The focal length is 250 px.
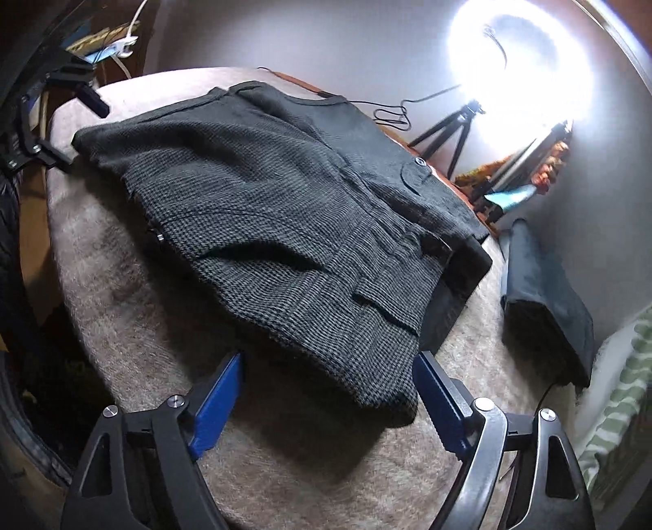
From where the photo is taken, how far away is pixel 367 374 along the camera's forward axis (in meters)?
0.11

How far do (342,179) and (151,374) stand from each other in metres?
0.22

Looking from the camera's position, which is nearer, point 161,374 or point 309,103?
point 161,374

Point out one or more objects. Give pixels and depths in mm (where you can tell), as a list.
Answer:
- tripod (452, 131): 371 mm
- green-patterned cushion (620, 387)
- folded dark garment (546, 302)
- ring light (522, 53)

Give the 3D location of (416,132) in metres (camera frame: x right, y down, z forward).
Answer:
(0.202, -0.337, 0.472)

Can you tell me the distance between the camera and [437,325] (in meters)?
0.18

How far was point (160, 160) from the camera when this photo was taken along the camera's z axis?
143 millimetres

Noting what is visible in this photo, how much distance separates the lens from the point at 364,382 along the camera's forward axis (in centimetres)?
10.7

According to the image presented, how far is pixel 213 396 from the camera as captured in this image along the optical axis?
0.07m

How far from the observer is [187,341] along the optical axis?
11.2 cm

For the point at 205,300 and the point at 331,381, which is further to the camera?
the point at 205,300

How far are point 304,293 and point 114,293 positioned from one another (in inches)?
4.38

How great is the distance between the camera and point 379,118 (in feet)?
1.65

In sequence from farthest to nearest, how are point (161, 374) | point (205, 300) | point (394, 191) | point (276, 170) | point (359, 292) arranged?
point (394, 191) → point (276, 170) → point (359, 292) → point (205, 300) → point (161, 374)

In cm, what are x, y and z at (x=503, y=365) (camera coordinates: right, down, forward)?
(19.4, 9.3, 21.4)

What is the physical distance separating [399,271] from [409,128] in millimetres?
463

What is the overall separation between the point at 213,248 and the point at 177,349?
0.06m

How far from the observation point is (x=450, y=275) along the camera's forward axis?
224mm
